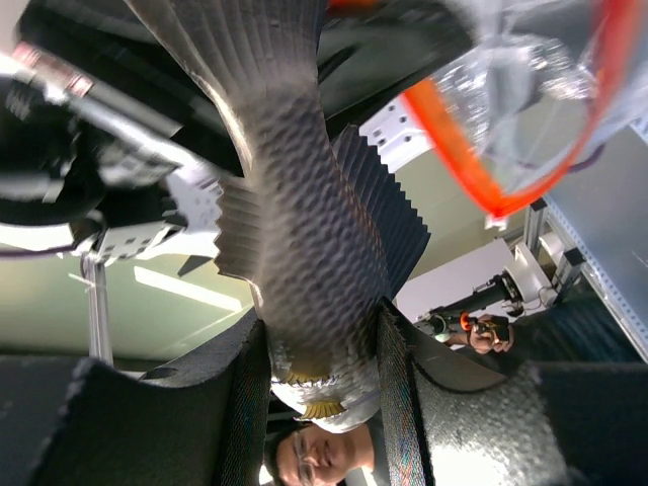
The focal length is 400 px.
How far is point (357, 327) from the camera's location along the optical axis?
0.393ft

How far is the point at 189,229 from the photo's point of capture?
300 mm

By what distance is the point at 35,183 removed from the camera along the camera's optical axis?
16.8cm

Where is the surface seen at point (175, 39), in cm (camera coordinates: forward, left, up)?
(9.1, 3.7, 4.5)

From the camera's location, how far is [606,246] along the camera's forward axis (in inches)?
23.63

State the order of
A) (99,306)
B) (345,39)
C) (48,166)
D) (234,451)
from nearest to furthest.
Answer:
(234,451)
(345,39)
(48,166)
(99,306)

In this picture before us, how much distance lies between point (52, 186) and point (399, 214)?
15.5 centimetres

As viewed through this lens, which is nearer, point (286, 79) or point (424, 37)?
point (286, 79)

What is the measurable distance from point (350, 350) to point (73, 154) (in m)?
0.156

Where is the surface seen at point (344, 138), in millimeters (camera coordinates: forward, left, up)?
(129, -3, 31)

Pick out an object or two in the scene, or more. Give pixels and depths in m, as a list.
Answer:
- grey scaly toy fish (304, 243): 0.110 m

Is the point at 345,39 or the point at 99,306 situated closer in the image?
the point at 345,39

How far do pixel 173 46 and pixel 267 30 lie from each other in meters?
0.022

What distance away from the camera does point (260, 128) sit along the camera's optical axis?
3.97 inches

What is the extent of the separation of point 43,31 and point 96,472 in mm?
123

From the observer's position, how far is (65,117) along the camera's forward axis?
0.167m

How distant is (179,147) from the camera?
140mm

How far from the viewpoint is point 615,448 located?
0.094ft
